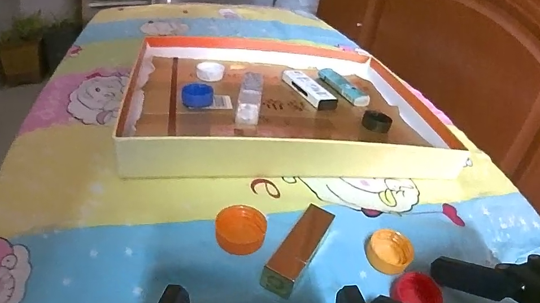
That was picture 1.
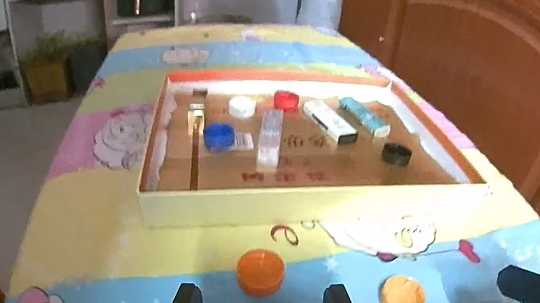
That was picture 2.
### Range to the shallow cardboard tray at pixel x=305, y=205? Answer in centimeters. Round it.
Approximately 26 cm.

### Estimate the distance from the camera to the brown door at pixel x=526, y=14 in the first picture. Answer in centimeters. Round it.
I'd say 41 cm.

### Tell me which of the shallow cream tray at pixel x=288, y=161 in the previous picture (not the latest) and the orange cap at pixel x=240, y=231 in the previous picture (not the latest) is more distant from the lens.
The shallow cream tray is further.

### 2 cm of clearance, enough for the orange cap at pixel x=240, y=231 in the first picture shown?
no

